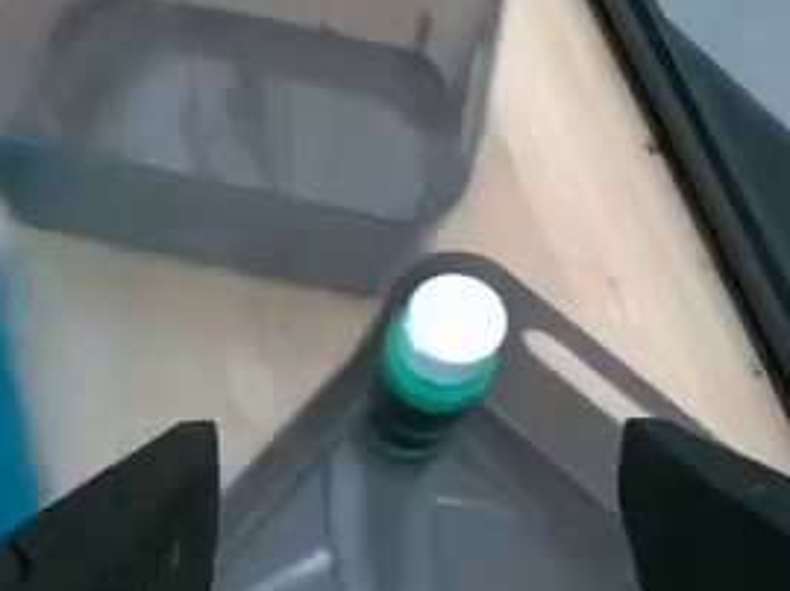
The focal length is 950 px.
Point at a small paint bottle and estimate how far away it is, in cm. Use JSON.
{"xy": [447, 333], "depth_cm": 26.7}
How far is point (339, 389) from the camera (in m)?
0.320
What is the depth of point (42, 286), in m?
0.378
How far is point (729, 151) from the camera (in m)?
0.397
